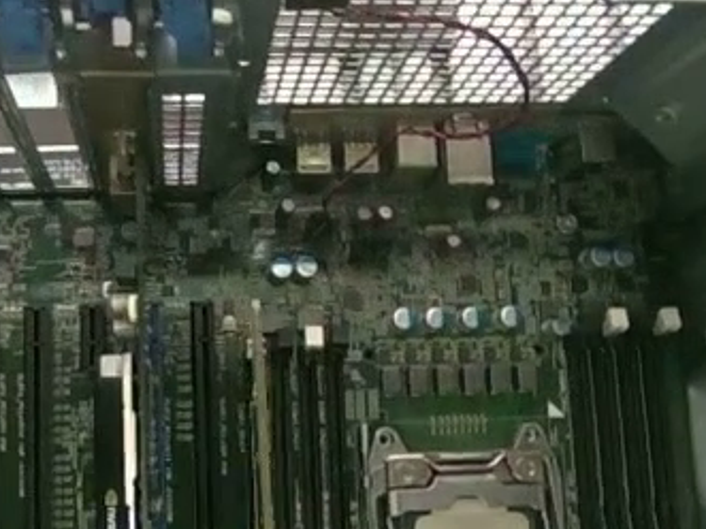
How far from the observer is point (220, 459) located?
30.4 cm

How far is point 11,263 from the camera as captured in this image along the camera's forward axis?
0.305 meters

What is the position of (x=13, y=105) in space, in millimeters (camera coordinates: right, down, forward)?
(-96, -45, 231)

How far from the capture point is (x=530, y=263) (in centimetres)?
34.6

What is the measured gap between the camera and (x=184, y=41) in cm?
21.5

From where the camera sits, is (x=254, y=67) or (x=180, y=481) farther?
(x=180, y=481)

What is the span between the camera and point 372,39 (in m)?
0.258

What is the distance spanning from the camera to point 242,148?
12.65 inches

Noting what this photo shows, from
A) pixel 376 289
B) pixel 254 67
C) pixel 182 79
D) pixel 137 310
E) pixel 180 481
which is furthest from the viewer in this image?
pixel 376 289

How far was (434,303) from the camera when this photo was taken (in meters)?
0.334

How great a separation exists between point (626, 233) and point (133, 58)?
0.220 m

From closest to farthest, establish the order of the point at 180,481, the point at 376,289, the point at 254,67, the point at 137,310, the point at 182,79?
the point at 182,79 → the point at 137,310 → the point at 254,67 → the point at 180,481 → the point at 376,289

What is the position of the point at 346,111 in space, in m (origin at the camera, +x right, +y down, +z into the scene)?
(-0.003, -0.053, 0.306)

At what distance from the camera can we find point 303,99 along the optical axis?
29.6cm

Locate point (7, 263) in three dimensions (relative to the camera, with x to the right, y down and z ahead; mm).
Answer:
(-130, -1, 304)

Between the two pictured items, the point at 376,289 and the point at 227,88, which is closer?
the point at 227,88

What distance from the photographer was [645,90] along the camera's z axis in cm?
29.5

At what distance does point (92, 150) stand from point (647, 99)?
18.1 centimetres

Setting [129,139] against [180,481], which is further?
[180,481]

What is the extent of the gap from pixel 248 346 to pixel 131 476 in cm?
7.9

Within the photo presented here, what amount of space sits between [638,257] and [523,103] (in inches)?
3.35

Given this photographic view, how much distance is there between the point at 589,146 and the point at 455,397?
4.17 inches

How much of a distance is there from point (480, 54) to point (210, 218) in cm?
11.6
